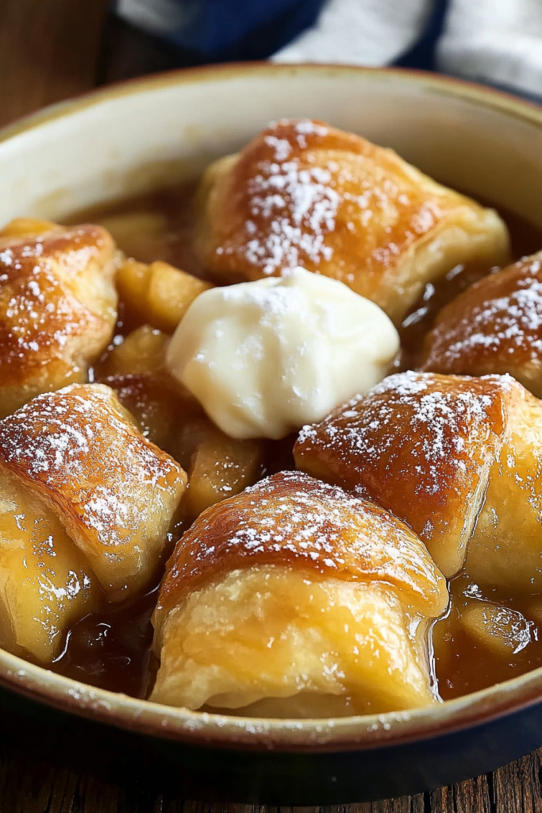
How far off is the scoop of ice cream from whoever took this picture?
Somewhere near 33 cm.

How far is the cooked apple chunk at 157,293 from me, looking through this camera?
Maybe 36 cm.

